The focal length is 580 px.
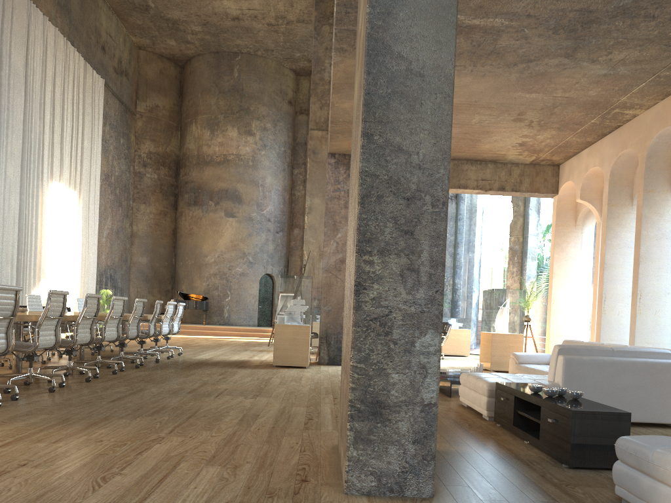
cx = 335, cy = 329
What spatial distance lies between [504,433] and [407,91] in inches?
114

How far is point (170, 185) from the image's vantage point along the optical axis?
82.1 ft

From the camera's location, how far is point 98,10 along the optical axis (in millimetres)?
19505

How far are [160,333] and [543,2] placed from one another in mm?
7534

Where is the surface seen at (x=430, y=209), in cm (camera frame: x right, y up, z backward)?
(47, 59, -283)

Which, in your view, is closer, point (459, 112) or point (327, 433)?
point (327, 433)

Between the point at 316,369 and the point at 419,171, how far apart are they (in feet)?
22.9

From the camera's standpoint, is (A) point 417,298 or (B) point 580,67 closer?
(A) point 417,298

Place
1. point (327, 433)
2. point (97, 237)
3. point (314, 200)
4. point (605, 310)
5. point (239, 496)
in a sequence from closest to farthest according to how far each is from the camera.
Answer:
point (239, 496) → point (327, 433) → point (605, 310) → point (314, 200) → point (97, 237)

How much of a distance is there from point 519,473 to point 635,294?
216 inches

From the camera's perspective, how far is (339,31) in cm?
600

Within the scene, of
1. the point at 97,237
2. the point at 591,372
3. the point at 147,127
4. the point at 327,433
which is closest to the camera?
the point at 327,433

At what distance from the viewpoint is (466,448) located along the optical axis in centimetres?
402

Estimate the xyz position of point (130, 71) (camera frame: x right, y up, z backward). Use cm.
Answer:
(-814, 1027, -2289)

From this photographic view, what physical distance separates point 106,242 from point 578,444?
67.5 feet

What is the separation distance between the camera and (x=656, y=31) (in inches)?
224

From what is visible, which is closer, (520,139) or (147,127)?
(520,139)

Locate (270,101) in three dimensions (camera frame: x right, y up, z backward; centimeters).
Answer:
(-271, 956, -2419)

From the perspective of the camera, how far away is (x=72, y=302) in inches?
712

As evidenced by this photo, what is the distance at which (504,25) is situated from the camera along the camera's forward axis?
5727mm

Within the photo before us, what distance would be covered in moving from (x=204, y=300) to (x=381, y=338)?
2099 cm

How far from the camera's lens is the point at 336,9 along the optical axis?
18.3 ft

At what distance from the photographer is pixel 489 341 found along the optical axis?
10.7m
